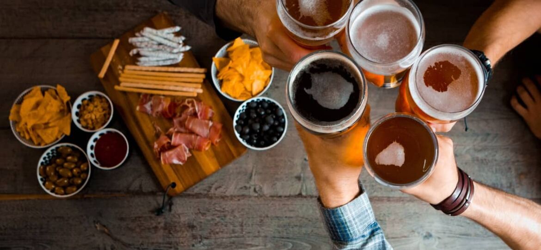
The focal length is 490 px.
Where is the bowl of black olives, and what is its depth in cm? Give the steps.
Position in the image: (260, 123)
Edge pixels: (235, 132), (285, 115)
Apparent size = √((285 - 235)² + (132 - 115)²) = 53 px
Real size ≈ 10.6 cm
Depth = focal length × real size / apparent size = 490 × 10.6 / 53 = 98.0 cm
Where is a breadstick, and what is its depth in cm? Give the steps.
Position in the image: (155, 91)
Edge pixels: (114, 88), (197, 95)
Apparent size = √((197 - 114)² + (95 - 88)²) = 83 px
Real size ≈ 17.0 cm
Depth = focal length × real size / apparent size = 490 × 17.0 / 83 = 100.4 cm
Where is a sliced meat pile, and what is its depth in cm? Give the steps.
Position in the image: (182, 128)
Edge pixels: (139, 100), (216, 144)
Apparent size = √((216 - 139)² + (144 - 100)²) = 89 px
Real size ≈ 18.0 cm
Depth = focal length × real size / apparent size = 490 × 18.0 / 89 = 99.1 cm
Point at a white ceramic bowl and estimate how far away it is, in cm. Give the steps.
Position in the image: (224, 54)
Edge pixels: (212, 65), (273, 78)
Apparent size = √((273 - 212)² + (78 - 65)²) = 62 px
Real size ≈ 12.9 cm
Depth = focal length × real size / apparent size = 490 × 12.9 / 62 = 102.0 cm
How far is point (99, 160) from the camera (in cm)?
98.7
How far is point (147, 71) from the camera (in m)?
1.02
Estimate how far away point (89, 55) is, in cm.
105.5
